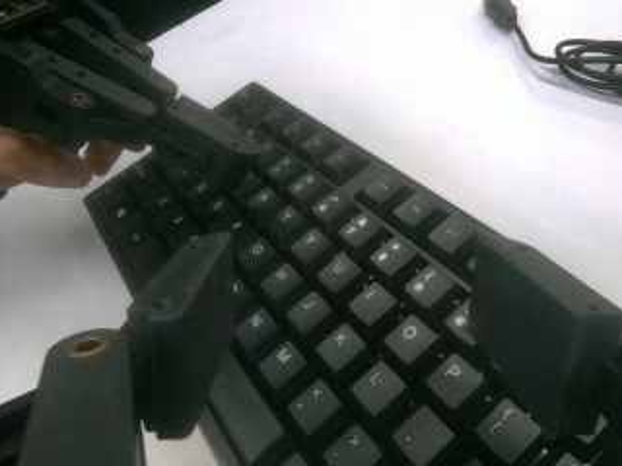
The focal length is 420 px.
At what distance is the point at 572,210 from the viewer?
7.09 inches

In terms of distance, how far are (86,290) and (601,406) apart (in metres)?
0.22

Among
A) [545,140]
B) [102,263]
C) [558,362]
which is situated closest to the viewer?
[558,362]

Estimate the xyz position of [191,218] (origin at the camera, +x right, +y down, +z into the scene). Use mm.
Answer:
(-59, -7, 210)

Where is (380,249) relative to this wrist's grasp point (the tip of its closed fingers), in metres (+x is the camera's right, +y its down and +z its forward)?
(0.017, 0.000, 0.052)

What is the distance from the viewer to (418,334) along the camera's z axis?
14.0 cm

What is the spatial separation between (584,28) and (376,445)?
0.27m

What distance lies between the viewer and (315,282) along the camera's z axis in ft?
0.55

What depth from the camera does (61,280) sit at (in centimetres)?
23.0

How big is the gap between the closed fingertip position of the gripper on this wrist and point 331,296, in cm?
5.1

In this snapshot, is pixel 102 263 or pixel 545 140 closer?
pixel 545 140

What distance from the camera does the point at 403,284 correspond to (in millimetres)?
156

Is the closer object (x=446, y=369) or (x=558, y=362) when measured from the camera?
(x=558, y=362)

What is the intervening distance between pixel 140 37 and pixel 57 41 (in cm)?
30.2

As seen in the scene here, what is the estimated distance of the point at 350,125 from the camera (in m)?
0.25

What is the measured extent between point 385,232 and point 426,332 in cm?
4.7

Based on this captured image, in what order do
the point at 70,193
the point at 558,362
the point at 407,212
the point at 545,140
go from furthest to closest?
the point at 70,193 > the point at 545,140 > the point at 407,212 > the point at 558,362

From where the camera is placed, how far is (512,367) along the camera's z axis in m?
0.08

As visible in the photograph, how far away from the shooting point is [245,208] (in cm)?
20.2

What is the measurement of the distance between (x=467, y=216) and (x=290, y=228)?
0.07 meters

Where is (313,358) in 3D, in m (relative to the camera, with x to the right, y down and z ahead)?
(0.001, 0.044, 0.149)

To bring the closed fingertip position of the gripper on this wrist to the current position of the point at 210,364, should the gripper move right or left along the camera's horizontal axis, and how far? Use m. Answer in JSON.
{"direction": "left", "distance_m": 0.029}

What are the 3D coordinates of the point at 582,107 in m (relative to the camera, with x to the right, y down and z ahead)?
(0.140, -0.065, 0.215)

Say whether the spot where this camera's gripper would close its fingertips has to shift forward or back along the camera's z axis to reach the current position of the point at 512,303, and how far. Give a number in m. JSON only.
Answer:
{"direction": "back", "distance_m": 0.029}

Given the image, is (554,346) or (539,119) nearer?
(554,346)

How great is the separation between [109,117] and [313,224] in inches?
3.60

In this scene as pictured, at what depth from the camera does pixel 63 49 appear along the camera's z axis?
0.17 m
